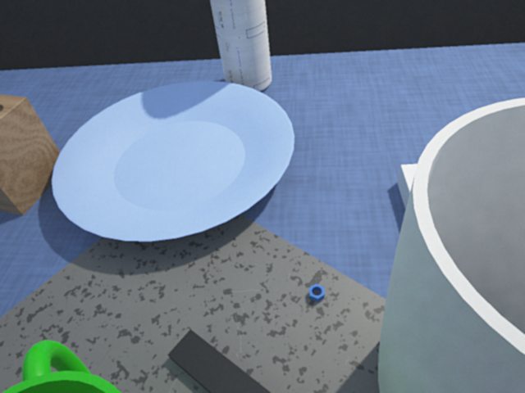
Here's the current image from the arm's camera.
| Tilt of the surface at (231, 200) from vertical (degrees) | 65 |
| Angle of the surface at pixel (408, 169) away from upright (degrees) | 90 |
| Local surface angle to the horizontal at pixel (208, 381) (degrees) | 0 |
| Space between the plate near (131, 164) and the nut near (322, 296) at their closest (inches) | 2.9 |
